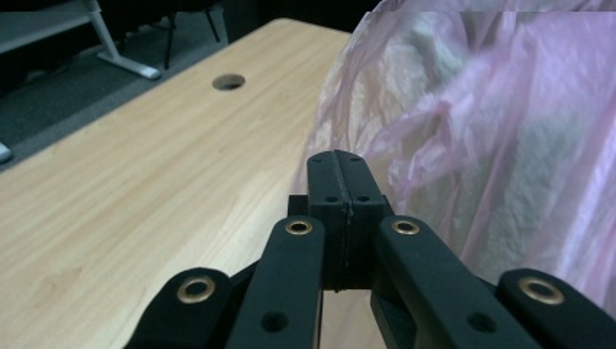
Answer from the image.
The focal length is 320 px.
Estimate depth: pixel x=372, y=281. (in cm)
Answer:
8.8
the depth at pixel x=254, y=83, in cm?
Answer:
47.2
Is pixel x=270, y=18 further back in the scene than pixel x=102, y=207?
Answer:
yes
